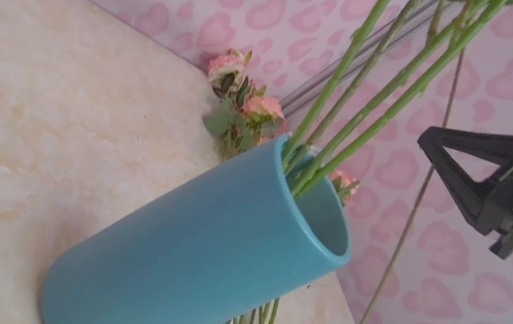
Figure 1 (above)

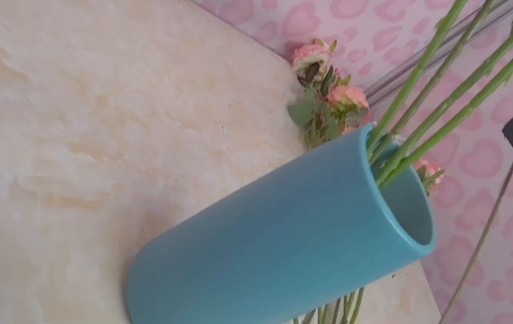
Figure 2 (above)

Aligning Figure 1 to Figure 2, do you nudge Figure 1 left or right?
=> Right.
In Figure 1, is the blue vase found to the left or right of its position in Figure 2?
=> Left.
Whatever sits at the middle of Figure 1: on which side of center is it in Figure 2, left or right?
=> Right.
